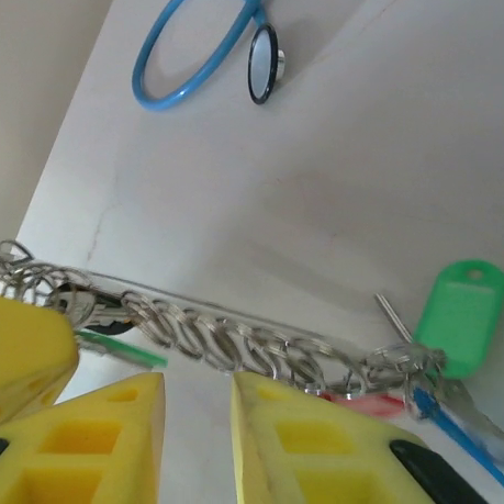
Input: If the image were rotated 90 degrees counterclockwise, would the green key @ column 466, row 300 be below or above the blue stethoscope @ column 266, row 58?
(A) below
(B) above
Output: B
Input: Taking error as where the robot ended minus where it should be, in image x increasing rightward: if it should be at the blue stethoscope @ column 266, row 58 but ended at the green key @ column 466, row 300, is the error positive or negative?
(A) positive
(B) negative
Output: A
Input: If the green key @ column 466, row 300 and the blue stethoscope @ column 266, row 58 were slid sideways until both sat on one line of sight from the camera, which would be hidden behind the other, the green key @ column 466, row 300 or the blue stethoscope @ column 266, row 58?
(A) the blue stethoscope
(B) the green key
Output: A
